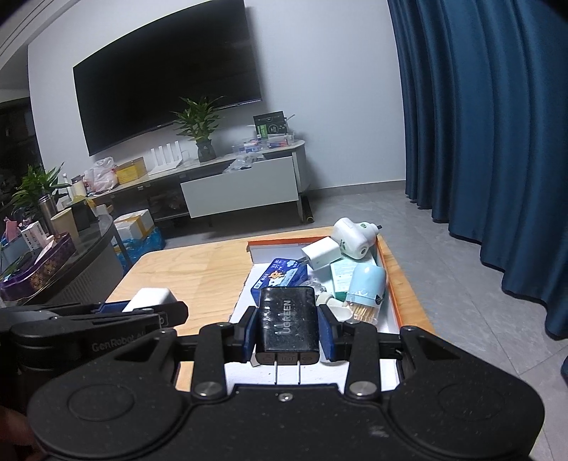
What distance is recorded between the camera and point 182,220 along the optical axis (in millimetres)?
1779

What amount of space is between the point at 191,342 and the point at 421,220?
1.48 meters

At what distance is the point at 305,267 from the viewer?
1.333 feet

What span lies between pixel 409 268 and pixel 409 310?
2.464ft

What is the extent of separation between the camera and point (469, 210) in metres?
1.00

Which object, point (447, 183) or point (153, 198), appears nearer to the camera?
point (447, 183)

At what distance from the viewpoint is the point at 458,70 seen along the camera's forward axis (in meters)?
0.73

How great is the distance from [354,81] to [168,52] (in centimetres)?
118.7

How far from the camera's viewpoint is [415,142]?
132.8 cm

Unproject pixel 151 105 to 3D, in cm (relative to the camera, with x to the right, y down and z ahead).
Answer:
(-87.6, -94.1, 137.1)

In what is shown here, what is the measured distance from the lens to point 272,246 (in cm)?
46.3

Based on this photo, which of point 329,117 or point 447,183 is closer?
point 447,183

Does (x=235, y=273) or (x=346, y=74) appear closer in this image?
(x=235, y=273)

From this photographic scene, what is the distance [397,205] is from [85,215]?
1.62m

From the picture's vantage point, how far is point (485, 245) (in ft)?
2.91

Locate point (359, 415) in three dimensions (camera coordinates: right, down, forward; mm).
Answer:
(15, 35, 46)

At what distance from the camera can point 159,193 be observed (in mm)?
1454
